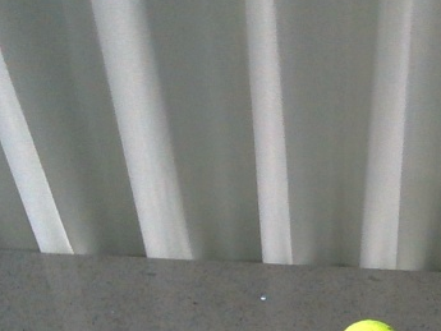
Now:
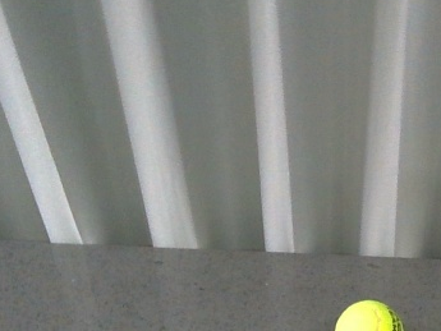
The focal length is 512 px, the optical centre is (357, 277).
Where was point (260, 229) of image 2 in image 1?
[257, 239]
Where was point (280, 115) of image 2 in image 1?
[278, 123]
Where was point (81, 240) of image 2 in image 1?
[71, 250]
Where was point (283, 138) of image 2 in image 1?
[281, 146]
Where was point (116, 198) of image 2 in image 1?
[109, 206]
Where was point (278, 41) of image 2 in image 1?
[276, 46]
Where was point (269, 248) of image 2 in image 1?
[266, 259]
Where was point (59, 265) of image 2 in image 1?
[48, 276]
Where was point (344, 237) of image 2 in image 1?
[344, 247]
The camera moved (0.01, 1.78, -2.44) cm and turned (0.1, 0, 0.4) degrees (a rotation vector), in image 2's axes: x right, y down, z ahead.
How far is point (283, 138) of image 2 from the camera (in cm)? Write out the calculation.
Match in image 1: (281, 146)
Lens distortion: small
Without the rotation = (281, 146) rotated by (-0.1, 0, -0.4) degrees = (280, 147)
Disparity in y = 147 - 138 = 9 px, too small to triangulate
Estimated depth ≈ 62.5 cm
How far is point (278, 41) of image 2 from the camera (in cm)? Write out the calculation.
Match in image 1: (276, 46)
Lens distortion: small
Without the rotation = (276, 46) rotated by (-0.1, 0, -0.4) degrees = (274, 48)
Disparity in y = 48 - 41 = 7 px, too small to triangulate
Estimated depth ≈ 56.1 cm
